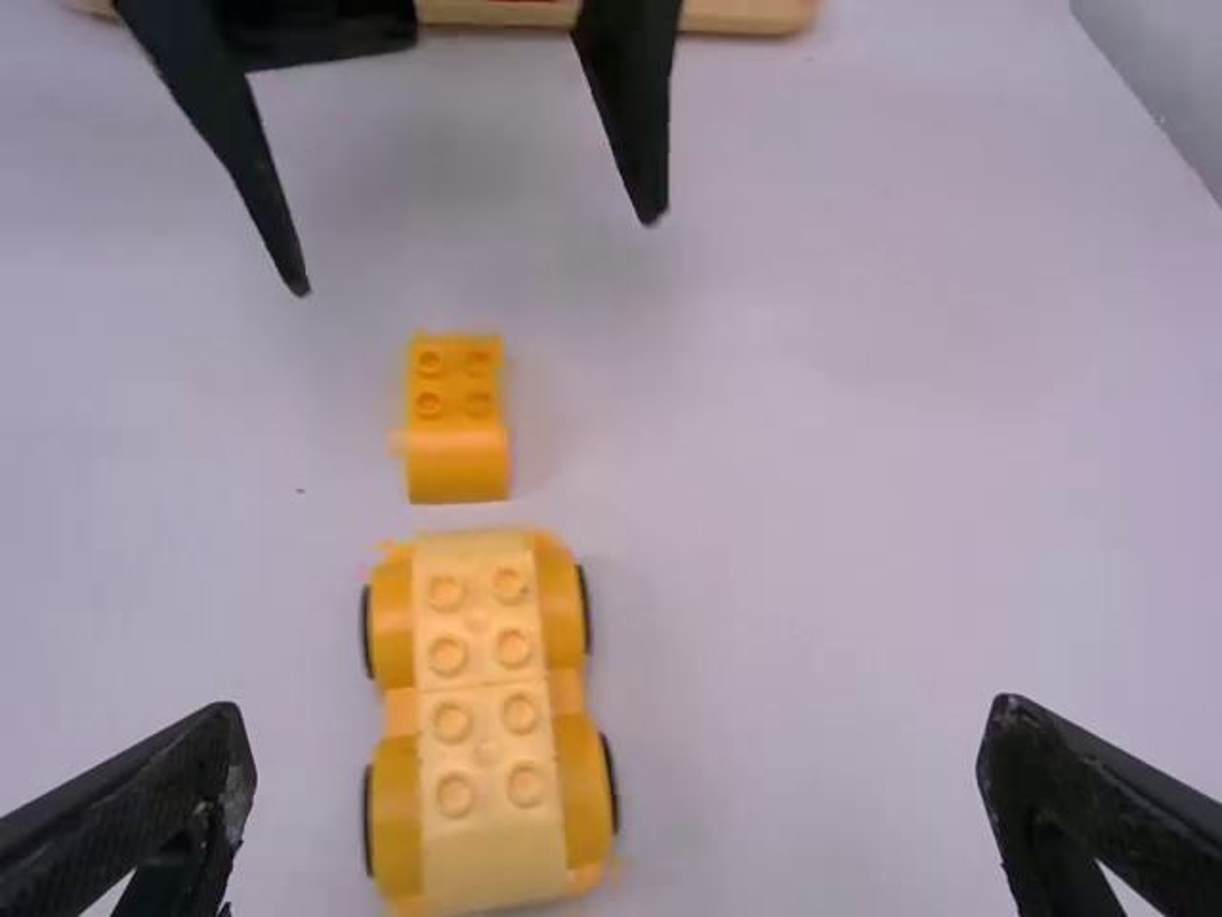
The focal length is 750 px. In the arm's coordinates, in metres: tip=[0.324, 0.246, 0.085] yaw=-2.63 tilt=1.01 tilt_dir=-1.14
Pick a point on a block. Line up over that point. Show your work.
Block: at (451, 440)
Spot straight below the gripper: (568, 821)
Error right in the image ~ -0.039 m
Error up in the image ~ 0.109 m
Image right, in the arm's axes = (cos(yaw), sin(yaw)) = (cos(-2.63), sin(-2.63)) = (-0.872, -0.490)
Image up, in the arm's axes = (-sin(yaw), cos(yaw)) = (0.490, -0.872)
Move = error right * image right + error up * image up = -0.039 * (-0.872, -0.490) + 0.109 * (0.490, -0.872) = (0.087, -0.076) m
Goal = tip + move = (0.324, 0.246) + (0.087, -0.076) = (0.411, 0.170) m
Length of the move = sqrt(0.087**2 + (-0.076)**2) = 0.116 m
Already lined up (within 0.02 m)? 0.116 >= 0.02, so no
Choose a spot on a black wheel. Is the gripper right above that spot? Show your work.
Black wheel: at (367, 654)
Spot straight below the gripper: (568, 821)
Error right in the image ~ -0.055 m
Error up in the image ~ 0.043 m
Image right, in the arm's axes = (cos(yaw), sin(yaw)) = (cos(-2.63), sin(-2.63)) = (-0.872, -0.490)
Image up, in the arm's axes = (-sin(yaw), cos(yaw)) = (0.490, -0.872)
Move = error right * image right + error up * image up = -0.055 * (-0.872, -0.490) + 0.043 * (0.490, -0.872) = (0.069, -0.011) m
Goal = tip + move = (0.324, 0.246) + (0.069, -0.011) = (0.393, 0.235) m
Length of the move = sqrt(0.069**2 + (-0.011)**2) = 0.070 m
Lined up (within 0.02 m)? 0.070 >= 0.02, so no
